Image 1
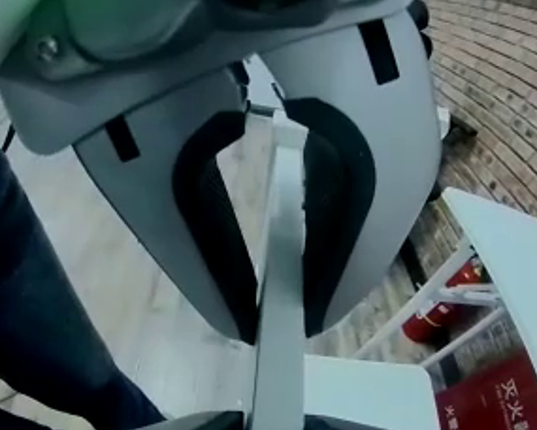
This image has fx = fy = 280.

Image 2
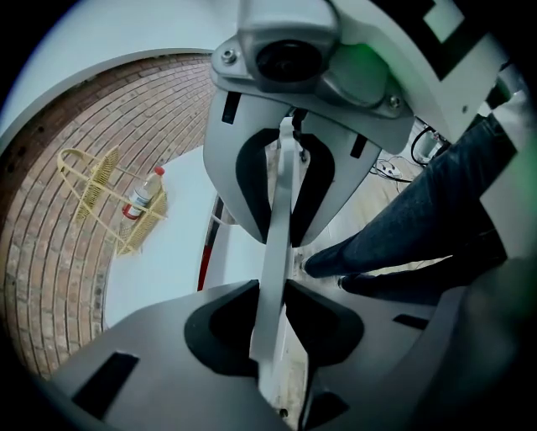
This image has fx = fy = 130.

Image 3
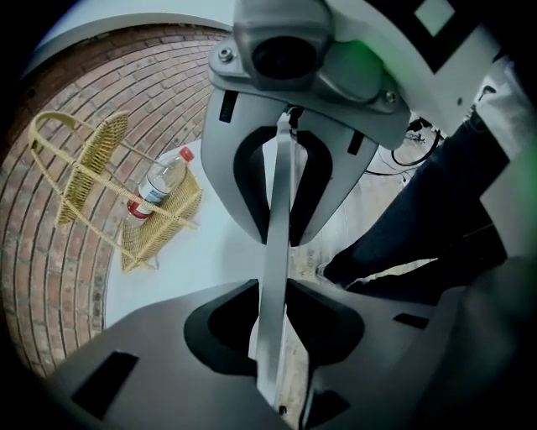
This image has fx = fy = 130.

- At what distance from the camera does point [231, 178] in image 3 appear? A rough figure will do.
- 94 millimetres.
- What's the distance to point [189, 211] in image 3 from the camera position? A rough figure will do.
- 212 millimetres.
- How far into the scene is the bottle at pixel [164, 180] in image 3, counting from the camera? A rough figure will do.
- 227 millimetres.
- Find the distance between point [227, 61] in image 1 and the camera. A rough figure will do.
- 87 millimetres.
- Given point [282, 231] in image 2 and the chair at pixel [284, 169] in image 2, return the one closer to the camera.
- Point [282, 231] in image 2.
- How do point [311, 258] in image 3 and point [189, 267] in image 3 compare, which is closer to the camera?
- Point [189, 267] in image 3.
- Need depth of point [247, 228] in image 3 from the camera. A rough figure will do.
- 117 millimetres.
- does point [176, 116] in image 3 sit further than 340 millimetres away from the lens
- Yes.
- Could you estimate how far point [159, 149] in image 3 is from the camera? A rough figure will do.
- 452 millimetres.
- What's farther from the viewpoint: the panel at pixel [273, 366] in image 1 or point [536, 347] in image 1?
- Point [536, 347] in image 1.
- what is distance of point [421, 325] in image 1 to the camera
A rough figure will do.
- 986 millimetres.
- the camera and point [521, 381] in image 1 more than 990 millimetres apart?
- No.
